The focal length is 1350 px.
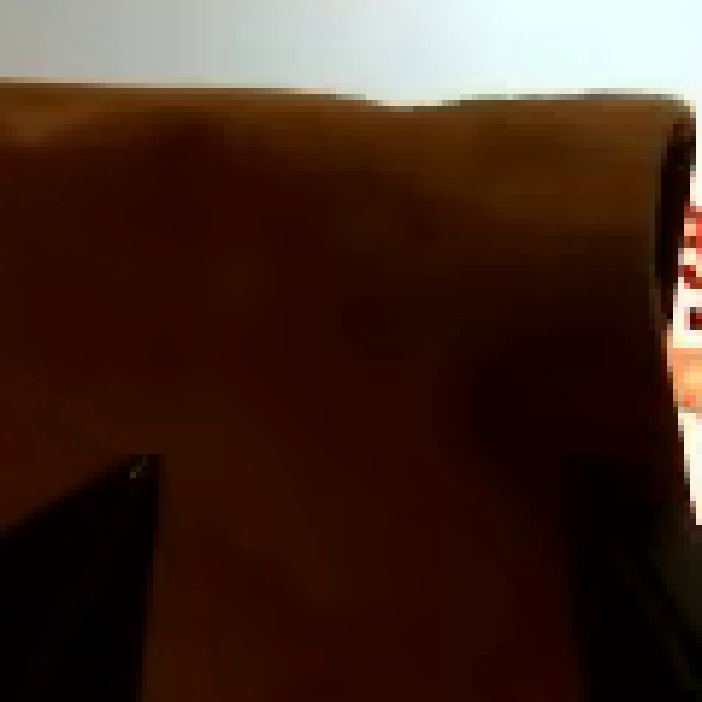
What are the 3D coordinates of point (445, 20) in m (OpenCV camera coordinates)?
(0.017, -0.059, 0.239)

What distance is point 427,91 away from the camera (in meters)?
0.243

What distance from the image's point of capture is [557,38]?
233mm

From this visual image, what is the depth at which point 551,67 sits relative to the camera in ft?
0.768

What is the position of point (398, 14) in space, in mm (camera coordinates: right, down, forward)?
(8, -60, 242)

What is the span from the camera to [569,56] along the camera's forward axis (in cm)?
23.3

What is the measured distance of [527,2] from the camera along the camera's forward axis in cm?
23.3

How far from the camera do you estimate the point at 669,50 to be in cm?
22.7

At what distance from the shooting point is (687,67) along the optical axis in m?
0.226

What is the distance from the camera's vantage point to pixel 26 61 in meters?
0.272

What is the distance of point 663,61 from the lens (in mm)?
227
